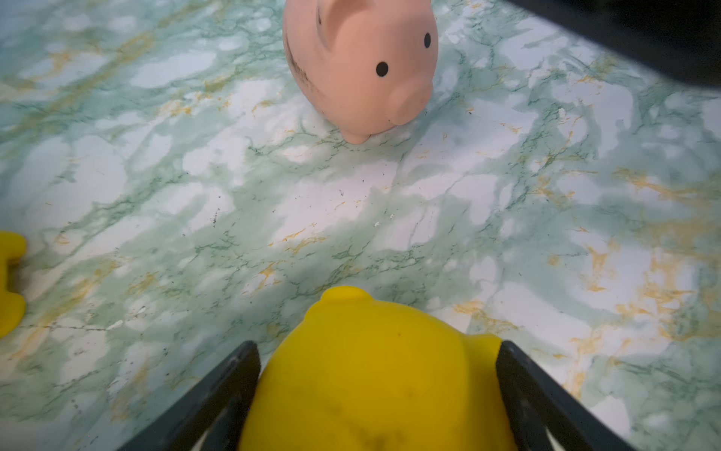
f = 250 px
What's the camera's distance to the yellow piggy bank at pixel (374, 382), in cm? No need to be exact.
Around 7 centimetres.
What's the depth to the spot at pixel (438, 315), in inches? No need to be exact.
Approximately 6 inches.
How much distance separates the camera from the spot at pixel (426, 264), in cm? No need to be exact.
17 centimetres.
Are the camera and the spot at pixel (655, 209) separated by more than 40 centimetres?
nope
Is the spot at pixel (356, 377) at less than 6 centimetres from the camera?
nope
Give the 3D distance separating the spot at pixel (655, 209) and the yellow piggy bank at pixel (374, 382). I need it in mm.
Close to 239 millimetres.
